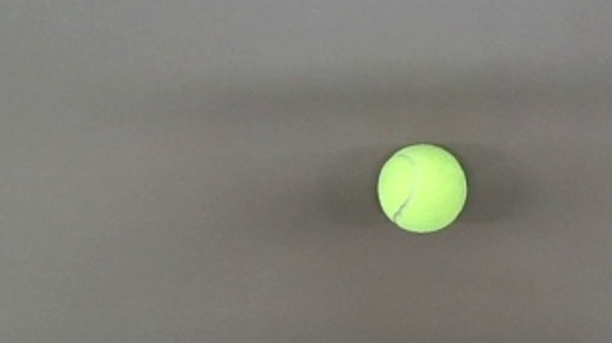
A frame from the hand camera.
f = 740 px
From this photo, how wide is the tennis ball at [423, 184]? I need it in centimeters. 6.3
